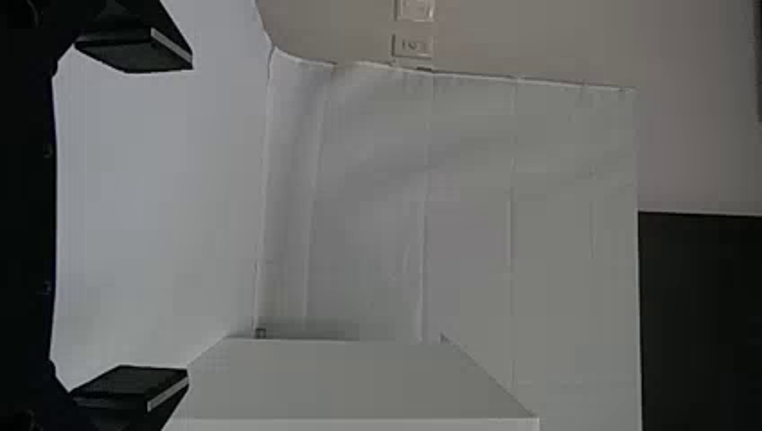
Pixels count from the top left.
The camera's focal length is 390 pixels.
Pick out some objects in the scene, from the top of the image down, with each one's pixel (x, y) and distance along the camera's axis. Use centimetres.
1. white wall outlet: [414, 47]; 116.3 cm
2. white backdrop sheet: [495, 218]; 100.2 cm

